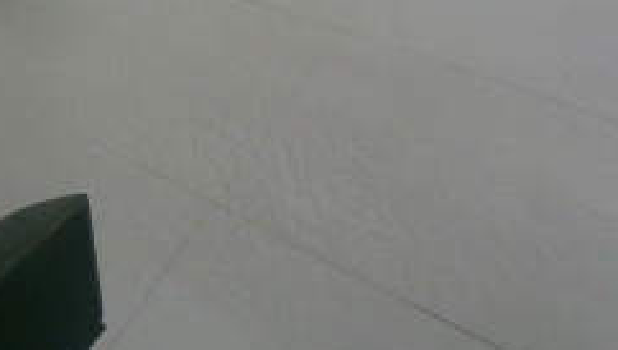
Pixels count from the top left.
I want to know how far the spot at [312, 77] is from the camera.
~0.227m
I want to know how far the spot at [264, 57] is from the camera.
~0.237m
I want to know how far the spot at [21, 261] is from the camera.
~0.071m
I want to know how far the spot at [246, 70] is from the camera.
~0.235m
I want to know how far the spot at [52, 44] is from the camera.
~0.262m
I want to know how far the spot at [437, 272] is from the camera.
~0.179m
